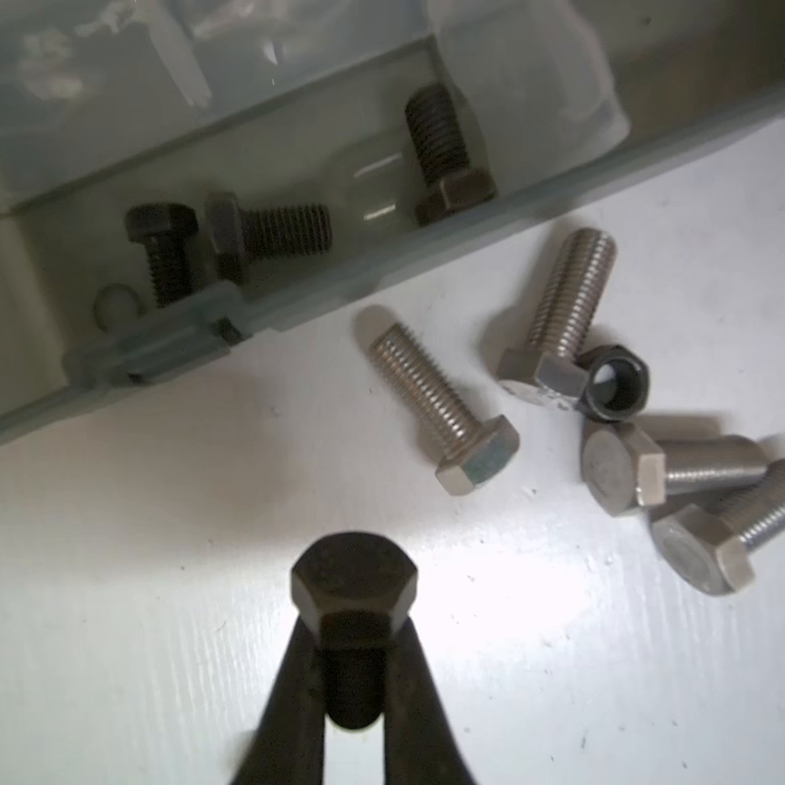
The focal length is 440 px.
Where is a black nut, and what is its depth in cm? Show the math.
Pixel: (613, 399)
Edge pixels: (612, 421), (614, 345)
Apparent span = √((614 - 612)² + (421 - 345)²) = 76 px
Real span ≈ 2.2 cm
Depth = focal length × real span / apparent span = 440 × 2.2 / 76 = 12.7 cm
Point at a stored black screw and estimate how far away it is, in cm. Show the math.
Pixel: (251, 235)
Edge pixels: (210, 238), (331, 238)
Apparent span = 331 - 210 = 121 px
Real span ≈ 3.4 cm
Depth = focal length × real span / apparent span = 440 × 3.4 / 121 = 12.4 cm
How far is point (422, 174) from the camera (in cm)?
13.6
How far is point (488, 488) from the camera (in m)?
0.144
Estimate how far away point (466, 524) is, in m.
0.144
